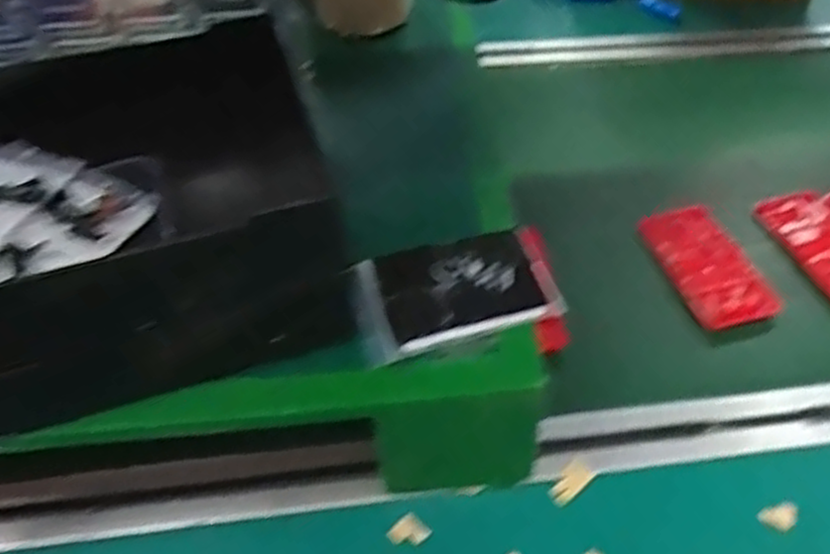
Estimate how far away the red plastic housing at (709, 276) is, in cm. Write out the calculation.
Endpoints: (664, 210), (749, 324)
Actual size: about 11.2 cm
Size in pixels = sqrt((749 - 664)^2 + (324 - 210)^2) = 142 px
Focal length: about 750 px
Distance = focal length * actual size / size in pixels = 750 * 11.2 / 142 = 59.2 cm
